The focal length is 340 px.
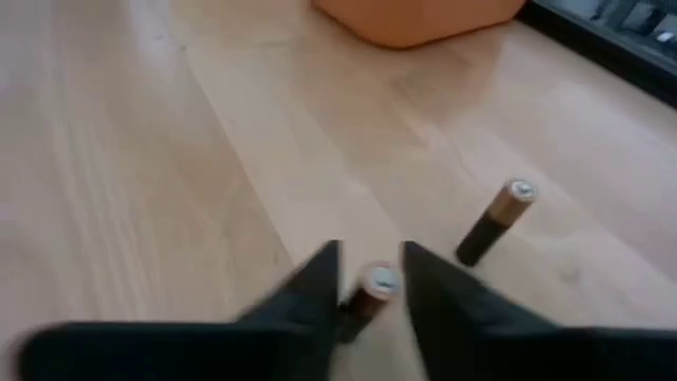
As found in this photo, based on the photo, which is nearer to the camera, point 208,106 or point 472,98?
point 208,106

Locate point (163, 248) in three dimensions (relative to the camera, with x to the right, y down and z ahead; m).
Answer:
(-0.066, 0.021, 0.127)

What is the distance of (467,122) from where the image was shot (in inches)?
8.11

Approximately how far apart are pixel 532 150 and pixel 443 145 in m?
0.054

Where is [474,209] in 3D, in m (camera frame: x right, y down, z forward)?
(0.062, 0.008, 0.160)

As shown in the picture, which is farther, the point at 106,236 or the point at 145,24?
the point at 145,24

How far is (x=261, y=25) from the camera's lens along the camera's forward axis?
0.252 meters

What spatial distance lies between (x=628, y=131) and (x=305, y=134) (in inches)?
8.35

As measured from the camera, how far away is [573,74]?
0.267 meters

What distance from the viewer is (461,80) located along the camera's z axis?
23.8 cm

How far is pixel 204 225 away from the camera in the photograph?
136 mm

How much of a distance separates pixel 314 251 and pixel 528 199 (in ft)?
0.253

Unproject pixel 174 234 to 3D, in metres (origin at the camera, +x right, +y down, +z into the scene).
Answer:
(-0.064, 0.016, 0.131)

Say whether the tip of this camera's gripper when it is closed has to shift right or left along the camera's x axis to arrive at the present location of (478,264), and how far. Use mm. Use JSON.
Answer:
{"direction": "right", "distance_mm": 46}

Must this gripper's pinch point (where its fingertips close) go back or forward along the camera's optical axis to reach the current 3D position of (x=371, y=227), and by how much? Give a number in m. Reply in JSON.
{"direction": "forward", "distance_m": 0.037}

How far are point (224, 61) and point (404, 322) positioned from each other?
184mm

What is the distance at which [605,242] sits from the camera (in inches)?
6.19

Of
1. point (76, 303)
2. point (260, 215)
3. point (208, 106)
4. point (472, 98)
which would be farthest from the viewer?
point (472, 98)

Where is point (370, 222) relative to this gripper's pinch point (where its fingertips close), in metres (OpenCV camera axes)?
(0.002, -0.006, 0.038)

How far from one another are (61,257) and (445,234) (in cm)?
14.6

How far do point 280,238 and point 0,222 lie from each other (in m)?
0.102

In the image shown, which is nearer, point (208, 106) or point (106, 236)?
point (106, 236)

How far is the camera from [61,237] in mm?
125

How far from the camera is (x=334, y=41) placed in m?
0.251

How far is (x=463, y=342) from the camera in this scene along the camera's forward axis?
64 millimetres

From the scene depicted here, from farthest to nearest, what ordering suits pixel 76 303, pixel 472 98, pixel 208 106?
pixel 472 98, pixel 208 106, pixel 76 303

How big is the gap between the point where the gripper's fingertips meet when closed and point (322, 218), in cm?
4.1
